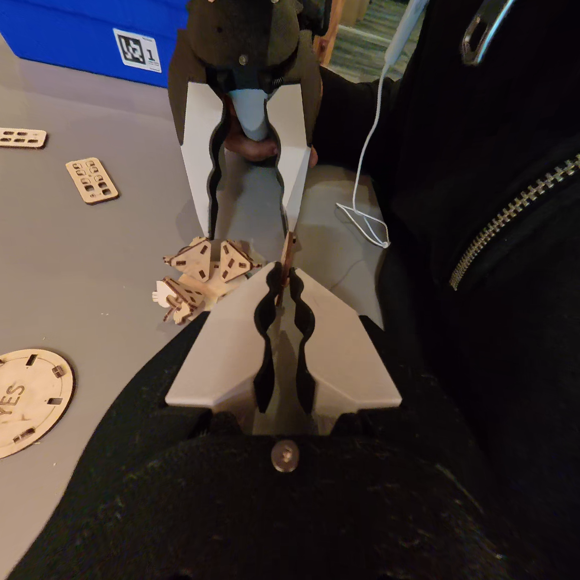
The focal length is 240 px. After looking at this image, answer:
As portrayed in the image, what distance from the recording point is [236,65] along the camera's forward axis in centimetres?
15.7

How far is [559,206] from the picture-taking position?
0.334 feet

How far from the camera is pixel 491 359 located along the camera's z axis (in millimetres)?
129

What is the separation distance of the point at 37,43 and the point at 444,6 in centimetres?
39.4

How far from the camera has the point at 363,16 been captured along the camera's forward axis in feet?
10.98

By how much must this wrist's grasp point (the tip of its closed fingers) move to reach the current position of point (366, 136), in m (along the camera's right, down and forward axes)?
(0.084, -0.155, 0.117)

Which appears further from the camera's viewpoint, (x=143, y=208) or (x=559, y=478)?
(x=143, y=208)

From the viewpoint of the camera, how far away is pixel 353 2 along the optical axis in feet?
9.93

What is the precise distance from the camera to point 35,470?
11.7cm

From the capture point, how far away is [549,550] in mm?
101

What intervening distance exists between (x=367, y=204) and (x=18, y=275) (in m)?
0.30

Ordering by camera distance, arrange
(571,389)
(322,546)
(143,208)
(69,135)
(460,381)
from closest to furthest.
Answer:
(322,546), (571,389), (460,381), (143,208), (69,135)

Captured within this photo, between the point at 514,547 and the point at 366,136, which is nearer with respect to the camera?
the point at 514,547

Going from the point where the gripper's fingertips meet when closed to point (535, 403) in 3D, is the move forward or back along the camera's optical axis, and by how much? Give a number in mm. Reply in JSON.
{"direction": "back", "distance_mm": 43}

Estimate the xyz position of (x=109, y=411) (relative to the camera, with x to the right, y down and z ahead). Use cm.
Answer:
(-5.0, 3.3, 6.7)

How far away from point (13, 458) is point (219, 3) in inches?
10.99

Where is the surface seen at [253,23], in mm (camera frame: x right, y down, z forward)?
(-23, -170, 155)

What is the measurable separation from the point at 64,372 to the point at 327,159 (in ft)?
1.01

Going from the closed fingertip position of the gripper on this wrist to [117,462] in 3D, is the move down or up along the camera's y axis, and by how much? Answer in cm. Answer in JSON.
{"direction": "down", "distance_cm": 5.2}

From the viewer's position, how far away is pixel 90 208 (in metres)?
0.20

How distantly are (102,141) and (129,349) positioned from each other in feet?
0.71

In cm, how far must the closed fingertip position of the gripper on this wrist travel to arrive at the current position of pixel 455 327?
11.2

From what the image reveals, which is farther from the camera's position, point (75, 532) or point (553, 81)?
point (553, 81)

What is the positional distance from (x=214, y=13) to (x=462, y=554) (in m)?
0.26

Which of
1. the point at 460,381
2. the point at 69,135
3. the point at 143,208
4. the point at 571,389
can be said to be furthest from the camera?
the point at 69,135

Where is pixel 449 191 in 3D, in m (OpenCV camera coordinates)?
(0.111, -0.069, 0.169)

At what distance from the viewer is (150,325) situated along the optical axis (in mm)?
162
